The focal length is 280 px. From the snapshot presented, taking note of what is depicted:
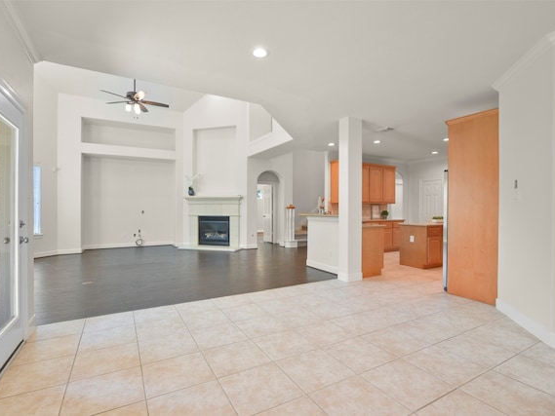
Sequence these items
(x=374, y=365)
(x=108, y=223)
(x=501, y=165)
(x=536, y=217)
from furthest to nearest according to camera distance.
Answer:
(x=108, y=223) > (x=501, y=165) > (x=536, y=217) > (x=374, y=365)

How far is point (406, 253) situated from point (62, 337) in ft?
18.4

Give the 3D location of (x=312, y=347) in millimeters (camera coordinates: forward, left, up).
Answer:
(2407, -300, -1186)

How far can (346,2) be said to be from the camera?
2067mm

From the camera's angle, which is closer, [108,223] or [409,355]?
[409,355]

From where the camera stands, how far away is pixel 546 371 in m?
2.00

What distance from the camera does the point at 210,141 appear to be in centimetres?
889

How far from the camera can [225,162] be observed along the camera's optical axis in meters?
8.83

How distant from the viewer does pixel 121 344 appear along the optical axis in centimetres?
251

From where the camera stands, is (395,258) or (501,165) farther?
(395,258)

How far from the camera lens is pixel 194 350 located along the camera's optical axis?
2.39m

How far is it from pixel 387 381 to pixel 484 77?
10.8ft

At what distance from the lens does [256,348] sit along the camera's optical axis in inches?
94.8

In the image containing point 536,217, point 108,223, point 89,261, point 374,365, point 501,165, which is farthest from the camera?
point 108,223

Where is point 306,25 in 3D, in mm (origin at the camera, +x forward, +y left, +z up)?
(2336, -243, 1505)

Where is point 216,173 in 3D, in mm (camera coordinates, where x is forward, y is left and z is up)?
(8874, 1901, 1063)

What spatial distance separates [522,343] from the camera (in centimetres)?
244

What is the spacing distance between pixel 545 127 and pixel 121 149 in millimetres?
8913

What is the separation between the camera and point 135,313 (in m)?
3.25

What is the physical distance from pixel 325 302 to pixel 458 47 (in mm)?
3045

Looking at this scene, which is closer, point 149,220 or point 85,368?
point 85,368

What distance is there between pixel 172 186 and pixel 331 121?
6.14 meters

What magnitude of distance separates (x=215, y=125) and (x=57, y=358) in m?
7.27
